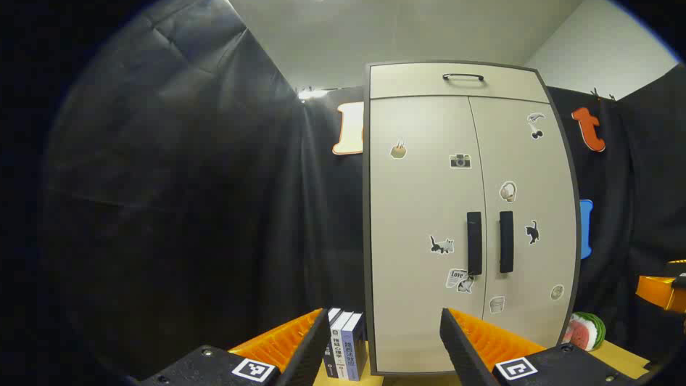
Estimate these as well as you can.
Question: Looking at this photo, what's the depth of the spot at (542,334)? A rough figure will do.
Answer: 30cm

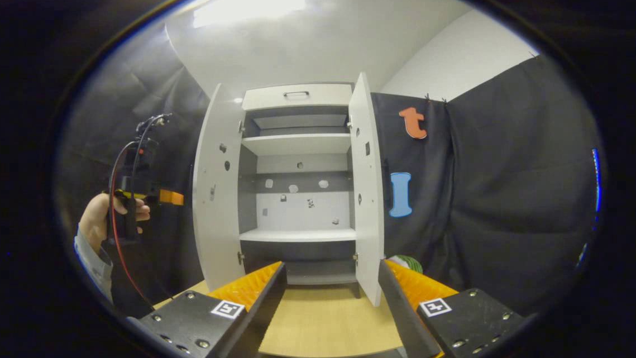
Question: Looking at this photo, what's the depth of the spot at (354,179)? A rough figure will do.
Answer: 67cm

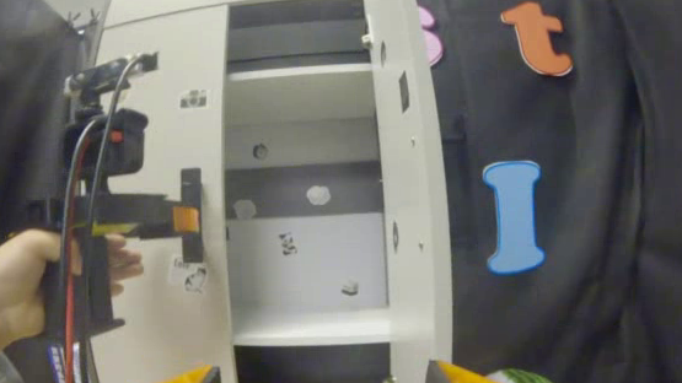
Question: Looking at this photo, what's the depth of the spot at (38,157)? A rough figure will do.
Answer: 87cm

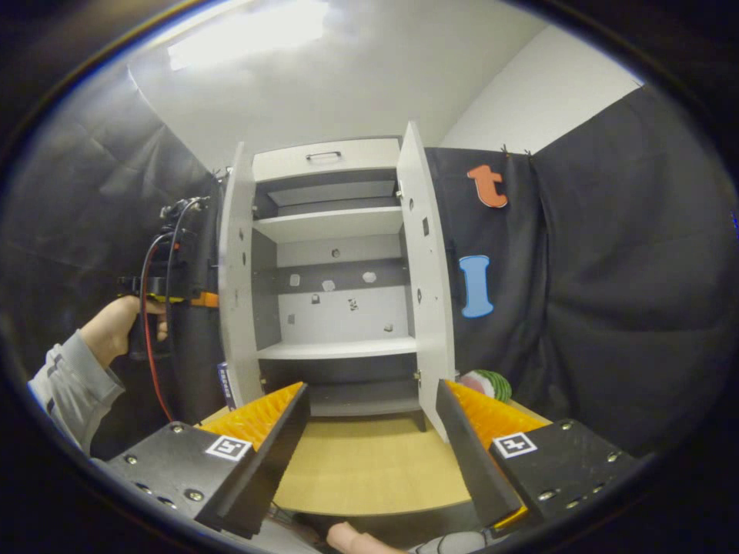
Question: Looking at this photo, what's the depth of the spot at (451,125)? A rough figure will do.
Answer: 202cm

